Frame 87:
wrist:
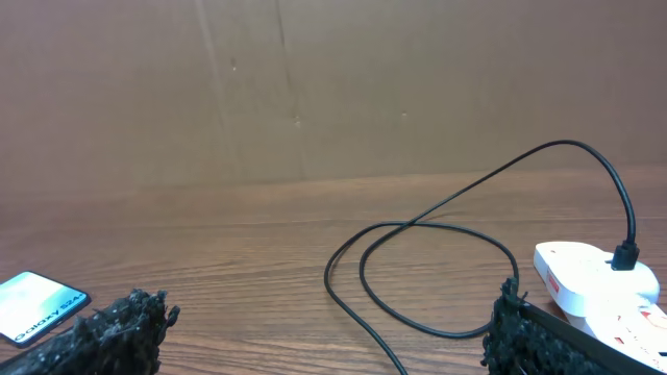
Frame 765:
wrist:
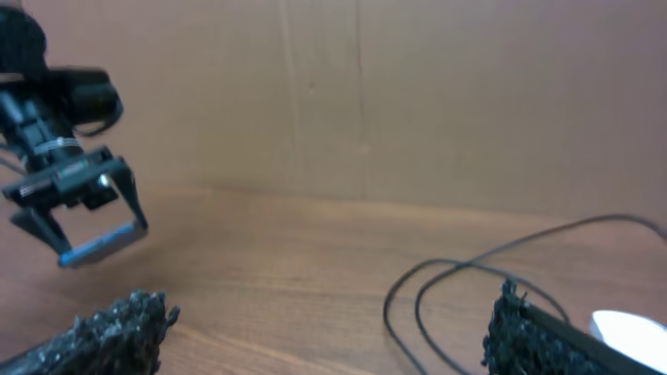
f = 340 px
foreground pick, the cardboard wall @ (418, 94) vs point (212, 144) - The cardboard wall @ (418, 94)
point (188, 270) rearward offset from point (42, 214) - 18.5 cm
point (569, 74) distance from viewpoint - 49.7 cm
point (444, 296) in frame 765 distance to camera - 44.7 cm
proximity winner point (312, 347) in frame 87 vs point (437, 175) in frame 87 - Point (312, 347) in frame 87
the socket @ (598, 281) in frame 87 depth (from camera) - 27.0 cm
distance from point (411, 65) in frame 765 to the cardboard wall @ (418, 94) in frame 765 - 5.1 cm
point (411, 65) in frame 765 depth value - 57.0 cm
